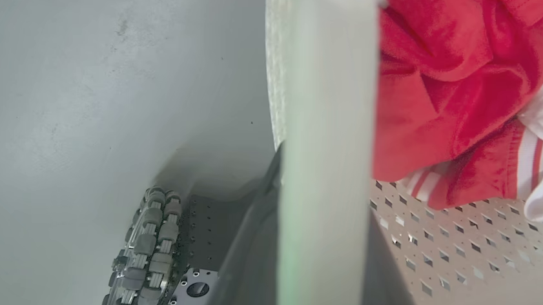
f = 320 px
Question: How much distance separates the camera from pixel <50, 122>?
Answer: About 441 mm

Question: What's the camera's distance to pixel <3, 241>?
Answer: About 521 mm

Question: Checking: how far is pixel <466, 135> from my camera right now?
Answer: About 198 mm

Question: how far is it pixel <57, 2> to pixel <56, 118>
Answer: About 151 mm

